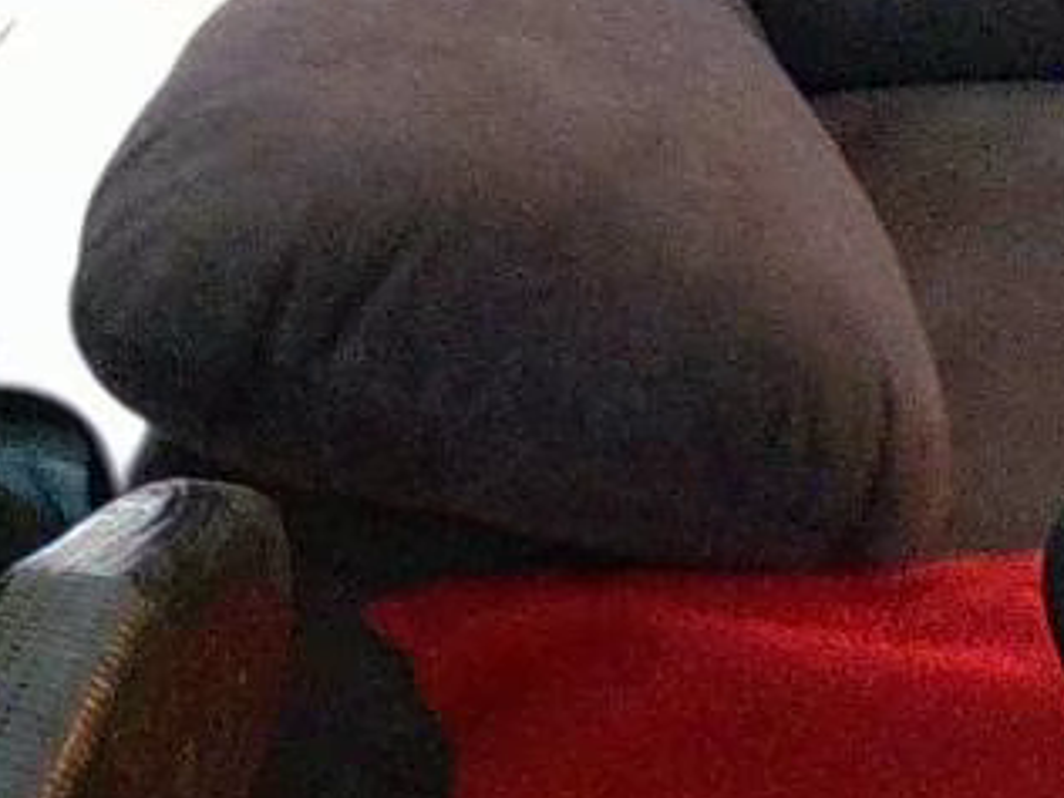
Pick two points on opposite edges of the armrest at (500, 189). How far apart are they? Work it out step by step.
Physical size ≈ 22.8 cm
Edge pixels: (147, 114), (901, 274)
Size in pixels = √((901 - 147)² + (274 - 114)²) = 771 px
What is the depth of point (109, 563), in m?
0.079
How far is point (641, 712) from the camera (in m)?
0.369
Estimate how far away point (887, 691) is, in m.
0.348
